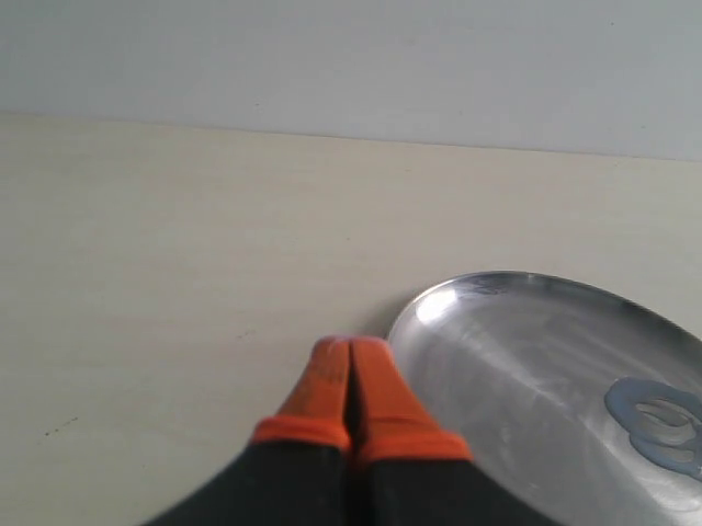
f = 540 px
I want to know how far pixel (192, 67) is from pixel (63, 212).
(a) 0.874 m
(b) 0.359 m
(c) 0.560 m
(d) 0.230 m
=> d
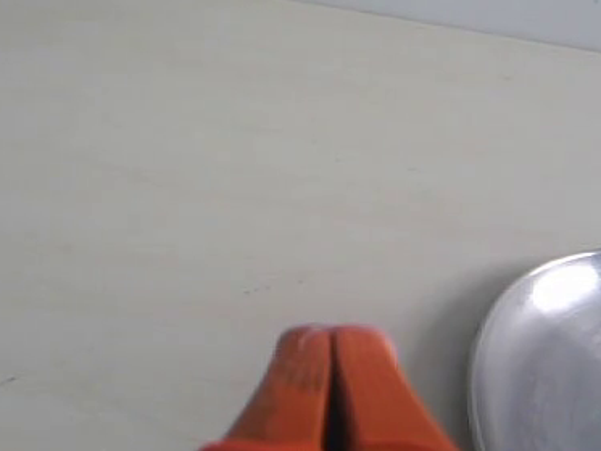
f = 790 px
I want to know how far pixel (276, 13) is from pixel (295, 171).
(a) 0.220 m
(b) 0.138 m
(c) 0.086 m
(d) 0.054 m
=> a
